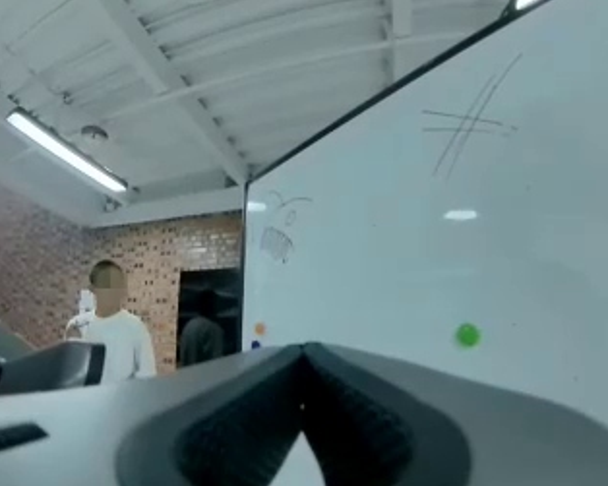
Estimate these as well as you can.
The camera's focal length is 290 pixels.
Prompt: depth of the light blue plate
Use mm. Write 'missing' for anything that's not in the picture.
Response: missing

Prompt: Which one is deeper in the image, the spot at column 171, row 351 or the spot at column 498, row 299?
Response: The spot at column 171, row 351, it's more distant.

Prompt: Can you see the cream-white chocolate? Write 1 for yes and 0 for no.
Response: 0

